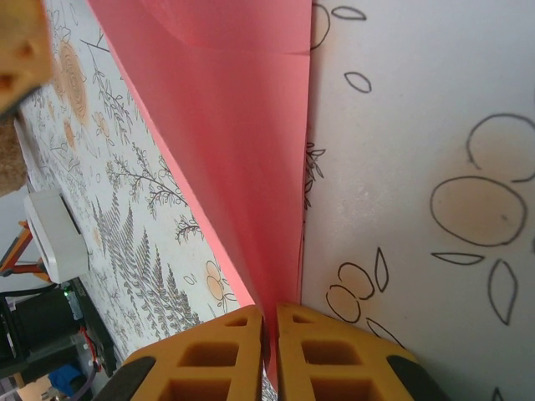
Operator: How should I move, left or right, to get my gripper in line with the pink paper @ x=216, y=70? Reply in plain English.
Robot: Measured against the claw, the pink paper @ x=216, y=70 lies left.
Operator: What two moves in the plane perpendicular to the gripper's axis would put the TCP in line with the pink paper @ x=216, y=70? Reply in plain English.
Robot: To center the pink paper @ x=216, y=70 on the tool axis, the gripper moves 0.013 m to the left and 0.065 m up.
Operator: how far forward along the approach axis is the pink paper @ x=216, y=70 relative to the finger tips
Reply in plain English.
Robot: Projected onto the approach axis, the distance from the fingertips to the pink paper @ x=216, y=70 comes to 0.014 m.
